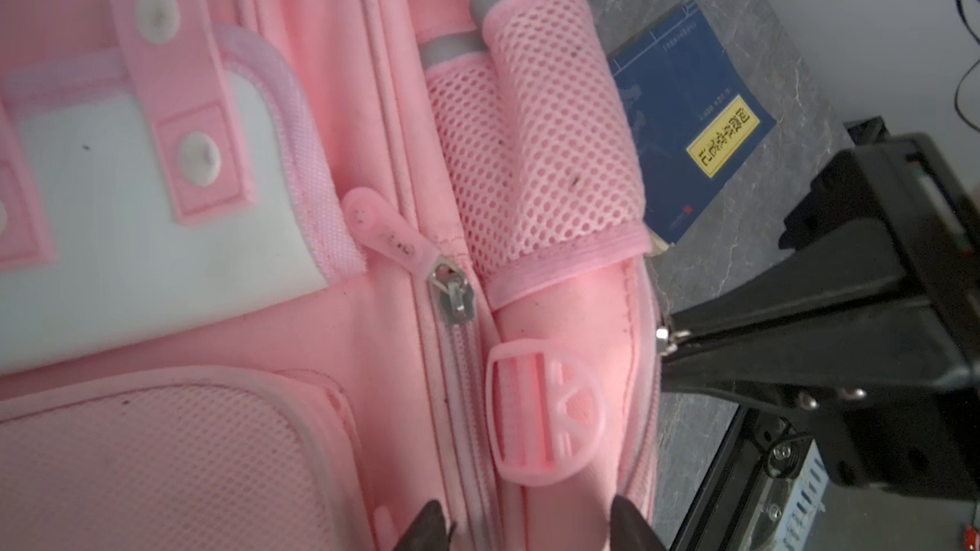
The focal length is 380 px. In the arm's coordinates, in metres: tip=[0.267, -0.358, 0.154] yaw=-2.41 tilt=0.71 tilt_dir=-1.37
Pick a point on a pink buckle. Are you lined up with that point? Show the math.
Pink buckle: at (544, 417)
Spot straight below the gripper: (516, 506)
Error right in the image ≈ 0.005 m
Error up in the image ≈ 0.022 m
Image right, in the arm's axes = (cos(yaw), sin(yaw)) = (cos(-2.41), sin(-2.41)) = (-0.744, -0.668)
Image up, in the arm's axes = (-sin(yaw), cos(yaw)) = (0.668, -0.744)
Move = error right · image right + error up · image up = 0.005 · (-0.744, -0.668) + 0.022 · (0.668, -0.744) = (0.011, -0.020) m
Goal = tip + move = (0.267, -0.358) + (0.011, -0.020) = (0.278, -0.378) m
Distance to move = √(0.011² + (-0.020)²) = 0.023 m
Lined up (within 0.02 m)? 0.023 ≥ 0.02, so no
